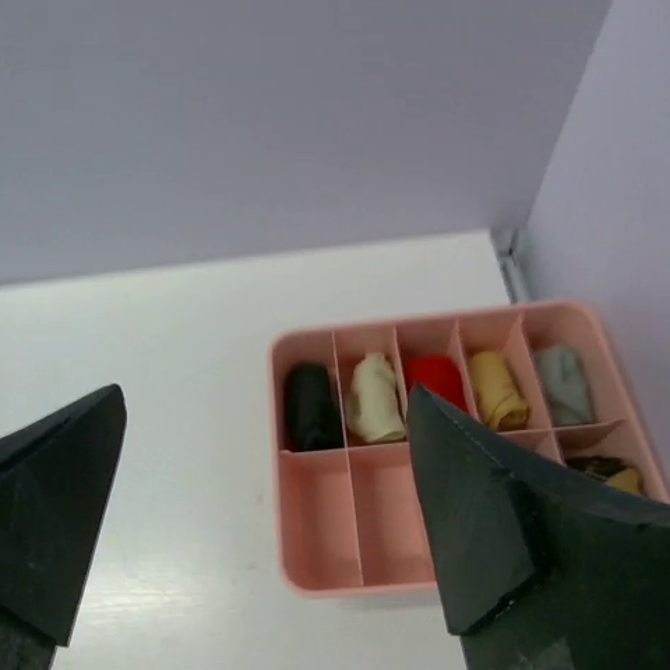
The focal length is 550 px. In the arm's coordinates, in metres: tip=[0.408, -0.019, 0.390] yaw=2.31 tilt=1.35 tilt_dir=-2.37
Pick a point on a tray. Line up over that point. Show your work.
Tray: pixel (351, 524)
Where the gripper would land: (338, 547)
Gap right in the picture ≈ 0.013 m
Gap up in the picture ≈ 0.020 m
Picture right, in the arm's axes = (cos(yaw), sin(yaw)) = (cos(2.31), sin(2.31)) = (-0.674, 0.739)
Picture up, in the arm's axes = (-sin(yaw), cos(yaw)) = (-0.739, -0.674)
Move = gap right × picture right + gap up × picture up = 0.013 × (-0.674, 0.739) + 0.020 × (-0.739, -0.674) = (-0.024, -0.004) m
New position = tip + move = (0.408, -0.019) + (-0.024, -0.004) = (0.384, -0.023) m
Length of the move = √((-0.024)² + (-0.004)²) = 0.024 m
Lined up before moving (within 0.02 m)? 0.024 ≥ 0.02, so no
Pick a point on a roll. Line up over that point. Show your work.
Roll: pixel (503, 408)
Where the gripper would land: (338, 547)
Gap right in the picture ≈ 0.155 m
Gap up in the picture ≈ 0.113 m
Picture right, in the arm's axes = (cos(yaw), sin(yaw)) = (cos(2.31), sin(2.31)) = (-0.674, 0.739)
Picture up, in the arm's axes = (-sin(yaw), cos(yaw)) = (-0.739, -0.674)
Move = gap right × picture right + gap up × picture up = 0.155 × (-0.674, 0.739) + 0.113 × (-0.739, -0.674) = (-0.188, 0.038) m
New position = tip + move = (0.408, -0.019) + (-0.188, 0.038) = (0.220, 0.019) m
Length of the move = √((-0.188)² + 0.038²) = 0.192 m
Lined up before moving (within 0.02 m)? 0.192 ≥ 0.02, so no
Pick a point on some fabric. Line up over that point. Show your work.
Fabric: pixel (559, 366)
Where the gripper would land: (338, 547)
Gap right in the picture ≈ 0.212 m
Gap up in the picture ≈ 0.152 m
Picture right, in the arm's axes = (cos(yaw), sin(yaw)) = (cos(2.31), sin(2.31)) = (-0.674, 0.739)
Picture up, in the arm's axes = (-sin(yaw), cos(yaw)) = (-0.739, -0.674)
Move = gap right × picture right + gap up × picture up = 0.212 × (-0.674, 0.739) + 0.152 × (-0.739, -0.674) = (-0.255, 0.054) m
New position = tip + move = (0.408, -0.019) + (-0.255, 0.054) = (0.153, 0.035) m
Length of the move = √((-0.255)² + 0.054²) = 0.261 m
Lined up before moving (within 0.02 m)? 0.261 ≥ 0.02, so no
